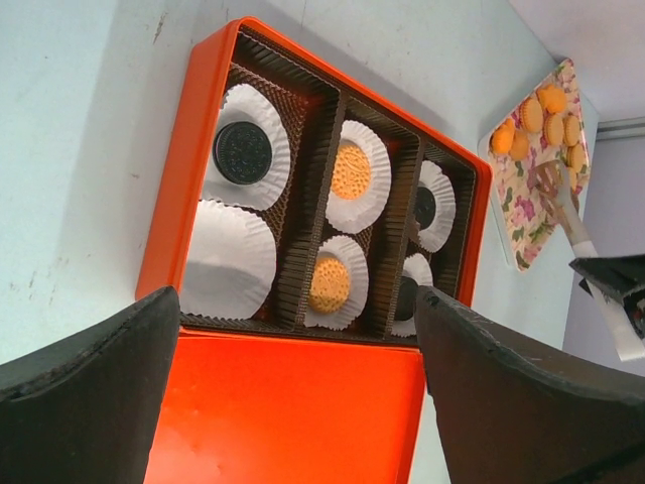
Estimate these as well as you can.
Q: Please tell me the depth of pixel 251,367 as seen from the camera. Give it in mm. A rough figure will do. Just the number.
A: 347
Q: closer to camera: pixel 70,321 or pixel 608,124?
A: pixel 70,321
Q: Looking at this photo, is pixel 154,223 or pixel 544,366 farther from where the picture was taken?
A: pixel 154,223
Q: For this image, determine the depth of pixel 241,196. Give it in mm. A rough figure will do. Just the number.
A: 320
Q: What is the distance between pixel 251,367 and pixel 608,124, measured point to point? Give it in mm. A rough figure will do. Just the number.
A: 835
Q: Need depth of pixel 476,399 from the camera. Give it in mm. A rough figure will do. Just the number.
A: 98
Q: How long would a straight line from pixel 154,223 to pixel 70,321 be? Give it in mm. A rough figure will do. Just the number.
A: 79
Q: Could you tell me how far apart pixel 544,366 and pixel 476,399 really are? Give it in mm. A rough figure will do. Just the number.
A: 23
